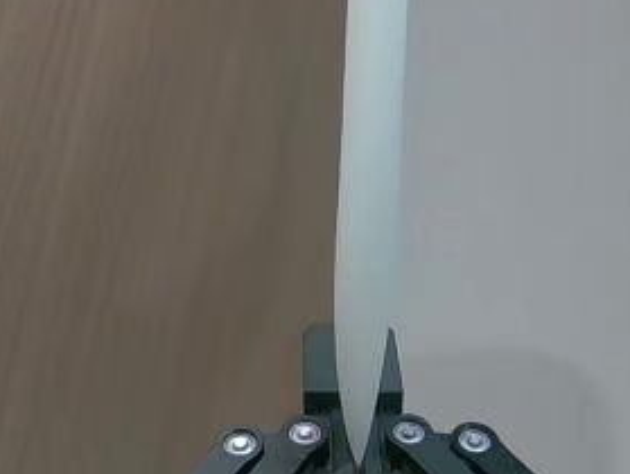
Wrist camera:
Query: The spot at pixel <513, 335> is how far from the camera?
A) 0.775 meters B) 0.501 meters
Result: A) 0.775 meters
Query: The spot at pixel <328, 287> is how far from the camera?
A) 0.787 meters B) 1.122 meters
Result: A) 0.787 meters
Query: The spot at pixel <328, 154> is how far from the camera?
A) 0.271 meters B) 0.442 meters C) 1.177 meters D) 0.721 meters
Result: D) 0.721 meters
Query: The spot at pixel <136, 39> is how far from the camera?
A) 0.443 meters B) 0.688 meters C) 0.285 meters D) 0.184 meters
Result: A) 0.443 meters
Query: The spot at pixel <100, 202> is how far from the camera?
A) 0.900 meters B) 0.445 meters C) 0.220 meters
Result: B) 0.445 meters
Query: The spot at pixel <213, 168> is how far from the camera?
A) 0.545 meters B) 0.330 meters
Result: A) 0.545 meters
